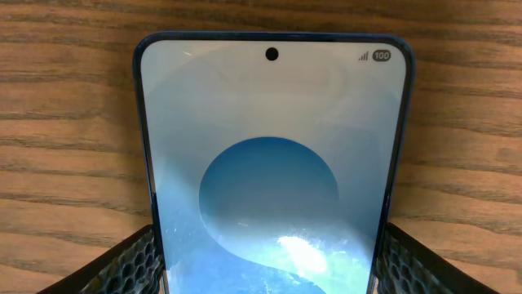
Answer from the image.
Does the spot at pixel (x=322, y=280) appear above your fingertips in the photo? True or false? false
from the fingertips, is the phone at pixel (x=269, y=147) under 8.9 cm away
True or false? true
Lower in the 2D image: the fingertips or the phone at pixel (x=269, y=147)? the fingertips
